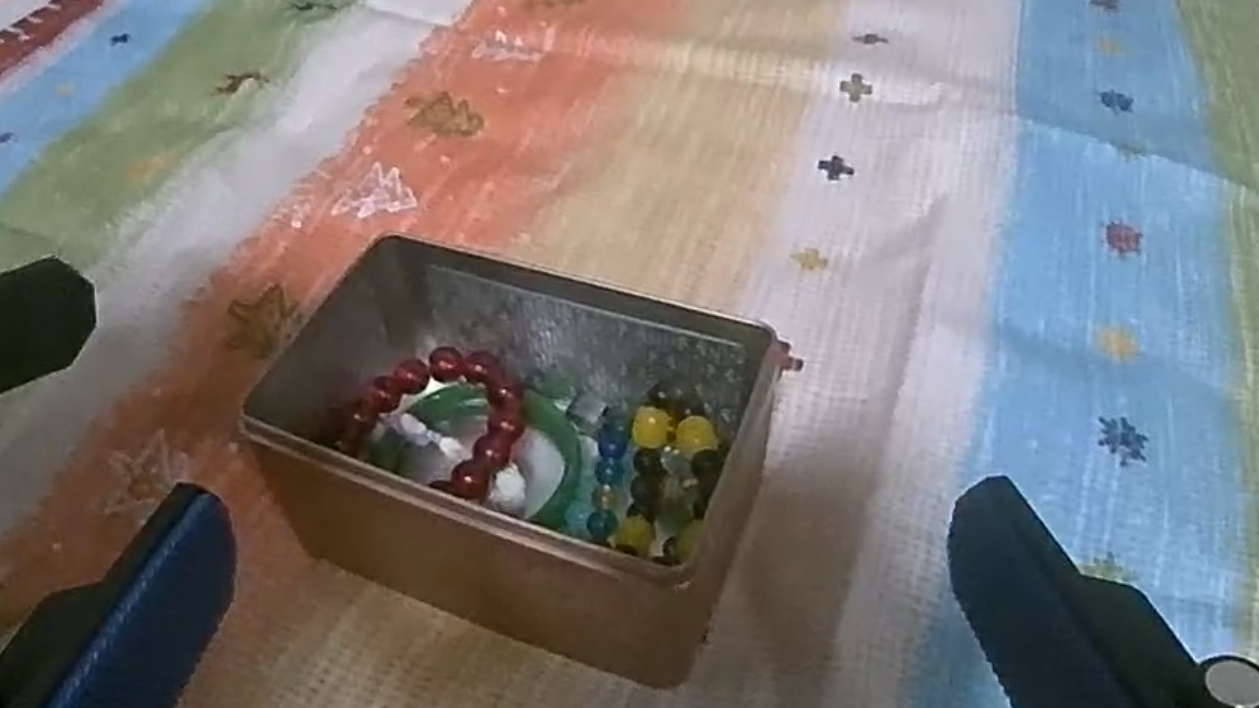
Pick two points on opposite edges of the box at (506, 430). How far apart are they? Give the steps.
True size: about 11.3 cm
Edges: (444, 609), (560, 276)
Size in the image = sqrt((560 - 444)^2 + (609 - 276)^2) = 353 px
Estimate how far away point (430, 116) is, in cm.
46.3
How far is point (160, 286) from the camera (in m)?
0.379
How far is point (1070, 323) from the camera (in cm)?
35.2
